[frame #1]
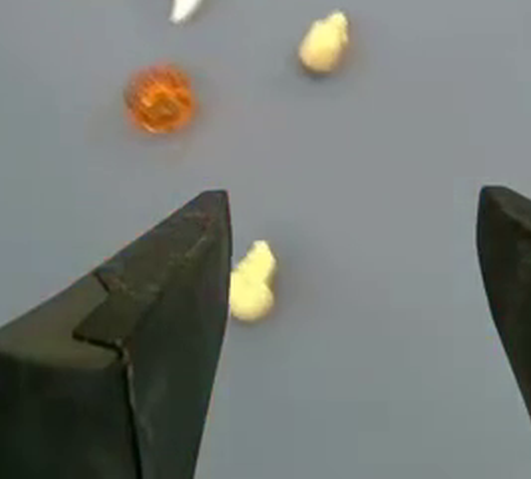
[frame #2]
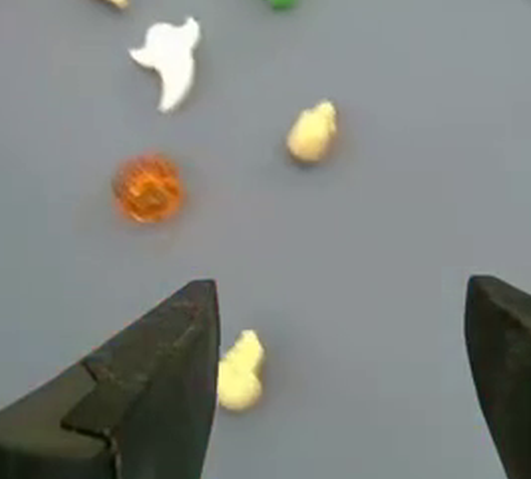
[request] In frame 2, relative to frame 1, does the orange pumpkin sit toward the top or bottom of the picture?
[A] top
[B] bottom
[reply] [B]
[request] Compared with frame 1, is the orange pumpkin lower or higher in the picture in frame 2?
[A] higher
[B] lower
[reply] [B]
